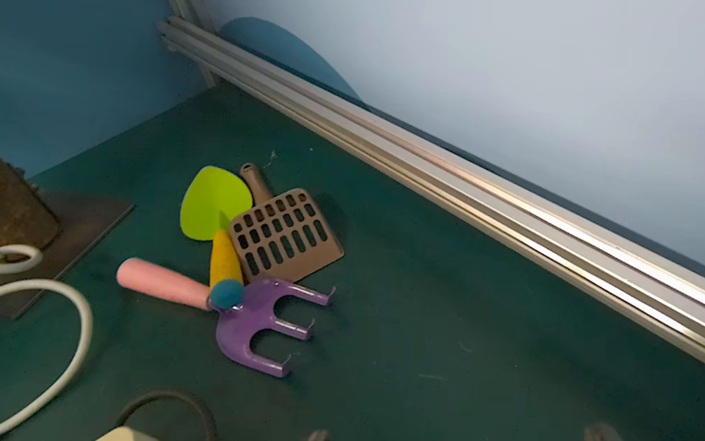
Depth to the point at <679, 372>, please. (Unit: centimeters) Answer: 29.7
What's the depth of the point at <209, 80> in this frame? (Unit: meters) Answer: 0.807
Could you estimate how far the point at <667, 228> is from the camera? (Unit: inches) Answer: 11.4
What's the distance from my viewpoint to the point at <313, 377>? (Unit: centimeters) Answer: 38.2
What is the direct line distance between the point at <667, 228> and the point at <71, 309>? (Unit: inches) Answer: 20.5
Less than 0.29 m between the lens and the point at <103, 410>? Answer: No
